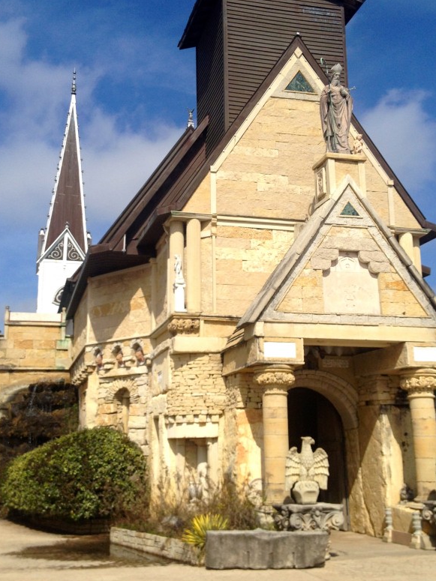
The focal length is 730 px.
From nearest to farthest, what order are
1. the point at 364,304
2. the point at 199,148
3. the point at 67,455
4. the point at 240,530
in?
the point at 240,530, the point at 364,304, the point at 67,455, the point at 199,148

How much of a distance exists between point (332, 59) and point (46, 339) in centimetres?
1346

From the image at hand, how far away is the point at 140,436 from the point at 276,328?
644 centimetres

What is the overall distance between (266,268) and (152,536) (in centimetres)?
655

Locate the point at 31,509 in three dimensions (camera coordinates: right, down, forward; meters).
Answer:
(-4.22, 4.95, 16.54)

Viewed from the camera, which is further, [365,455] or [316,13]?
[316,13]

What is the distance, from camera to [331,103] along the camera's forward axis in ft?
50.2

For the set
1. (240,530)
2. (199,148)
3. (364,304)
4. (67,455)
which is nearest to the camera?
(240,530)

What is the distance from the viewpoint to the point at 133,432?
1816cm

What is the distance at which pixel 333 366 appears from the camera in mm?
15711

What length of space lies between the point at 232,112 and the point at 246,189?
2.61 m

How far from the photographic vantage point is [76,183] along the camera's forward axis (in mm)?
62223

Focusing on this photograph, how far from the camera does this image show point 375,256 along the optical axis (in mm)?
14205

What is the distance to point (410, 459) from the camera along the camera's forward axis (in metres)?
14.5

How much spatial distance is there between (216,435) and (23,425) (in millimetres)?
9344

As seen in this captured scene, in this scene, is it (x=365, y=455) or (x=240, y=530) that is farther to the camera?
(x=365, y=455)

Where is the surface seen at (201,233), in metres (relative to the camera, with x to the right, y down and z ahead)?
(-0.37, -1.28, 16.24)

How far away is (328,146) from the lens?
15.3 meters

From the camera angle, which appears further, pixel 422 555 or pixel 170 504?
pixel 170 504

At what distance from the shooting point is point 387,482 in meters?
14.3

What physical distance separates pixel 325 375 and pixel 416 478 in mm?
2837

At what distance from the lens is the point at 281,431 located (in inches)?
505

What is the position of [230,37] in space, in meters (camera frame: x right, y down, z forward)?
(0.32, -6.77, 19.26)
